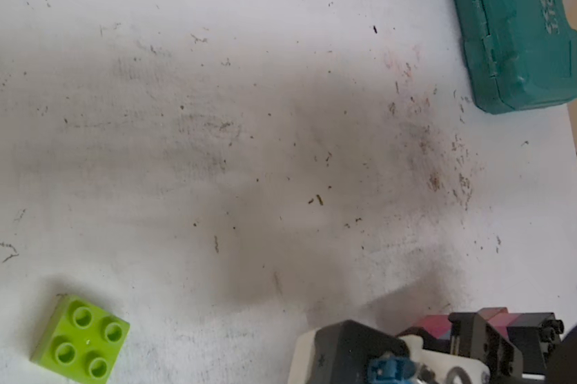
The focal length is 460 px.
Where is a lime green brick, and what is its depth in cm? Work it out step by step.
Position in the image: (85, 334)
Opposite edges: (48, 326), (116, 357)
Size in the image = √((116 - 48)² + (357 - 326)²) = 75 px
Real size ≈ 3.3 cm
Distance = focal length · real size / size in the image = 460 · 3.3 / 75 = 20.2 cm
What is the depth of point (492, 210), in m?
0.478
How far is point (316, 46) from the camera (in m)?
0.354
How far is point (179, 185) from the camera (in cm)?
27.0
